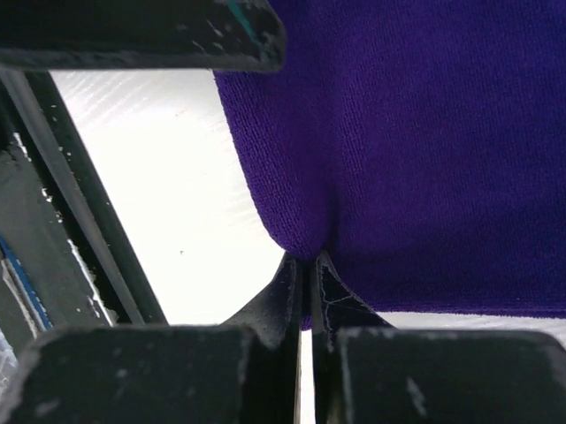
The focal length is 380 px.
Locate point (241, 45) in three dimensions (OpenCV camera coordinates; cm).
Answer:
(-1.1, -4.4, 10.2)

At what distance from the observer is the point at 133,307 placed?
0.24 m

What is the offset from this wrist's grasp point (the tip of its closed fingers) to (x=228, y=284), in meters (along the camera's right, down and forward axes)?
(-0.037, 0.020, 0.047)

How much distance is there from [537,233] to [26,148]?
0.867ft

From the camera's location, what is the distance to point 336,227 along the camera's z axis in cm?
14.5

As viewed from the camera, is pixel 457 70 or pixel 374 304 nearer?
pixel 457 70

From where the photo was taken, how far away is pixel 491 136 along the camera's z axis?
11.9 cm

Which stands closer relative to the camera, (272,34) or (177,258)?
(272,34)

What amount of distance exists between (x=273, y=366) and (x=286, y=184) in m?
0.09

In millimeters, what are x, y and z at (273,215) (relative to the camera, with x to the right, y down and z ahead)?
(-3, 1, 135)

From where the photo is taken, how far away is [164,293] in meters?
0.22

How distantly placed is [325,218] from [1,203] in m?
0.23

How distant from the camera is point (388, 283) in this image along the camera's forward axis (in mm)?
142

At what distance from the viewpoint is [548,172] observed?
4.50 inches

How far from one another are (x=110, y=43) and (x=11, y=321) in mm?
279

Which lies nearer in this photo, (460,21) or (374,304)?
(460,21)

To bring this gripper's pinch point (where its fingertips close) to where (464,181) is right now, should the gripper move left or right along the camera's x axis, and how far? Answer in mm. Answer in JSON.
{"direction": "right", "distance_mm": 52}

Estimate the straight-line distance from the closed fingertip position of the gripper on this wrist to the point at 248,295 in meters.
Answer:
0.06

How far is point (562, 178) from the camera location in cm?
11.3

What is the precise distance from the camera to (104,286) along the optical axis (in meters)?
0.24

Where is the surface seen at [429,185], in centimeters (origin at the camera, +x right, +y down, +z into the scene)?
(5.1, -0.9, 13.0)

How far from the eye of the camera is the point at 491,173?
12.2 cm

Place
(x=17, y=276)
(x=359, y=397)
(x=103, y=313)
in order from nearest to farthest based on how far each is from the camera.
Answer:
(x=359, y=397) → (x=103, y=313) → (x=17, y=276)

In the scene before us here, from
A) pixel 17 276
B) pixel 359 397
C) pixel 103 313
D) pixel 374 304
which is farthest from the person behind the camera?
pixel 17 276

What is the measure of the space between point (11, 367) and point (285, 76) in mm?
316

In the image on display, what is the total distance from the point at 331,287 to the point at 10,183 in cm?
23.6

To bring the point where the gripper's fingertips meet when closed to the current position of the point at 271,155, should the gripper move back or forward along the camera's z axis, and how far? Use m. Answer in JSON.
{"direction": "back", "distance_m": 0.020}
